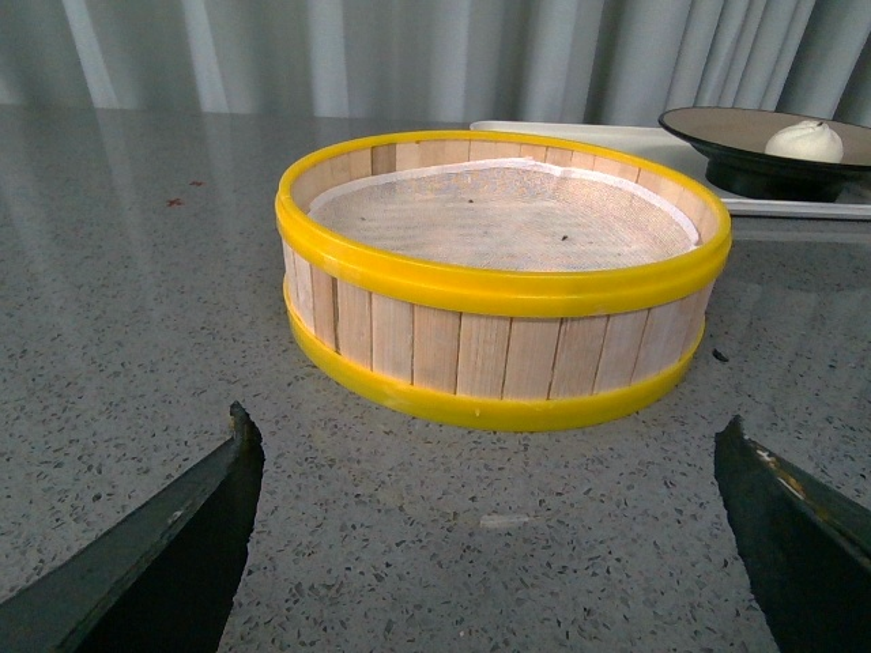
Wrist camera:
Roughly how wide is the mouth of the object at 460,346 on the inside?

about 21 centimetres

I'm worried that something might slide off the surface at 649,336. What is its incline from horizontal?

about 89°

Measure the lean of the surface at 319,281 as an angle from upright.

about 3°

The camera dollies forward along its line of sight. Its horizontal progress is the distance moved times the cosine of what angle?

about 32°

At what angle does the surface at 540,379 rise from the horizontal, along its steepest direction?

about 88°

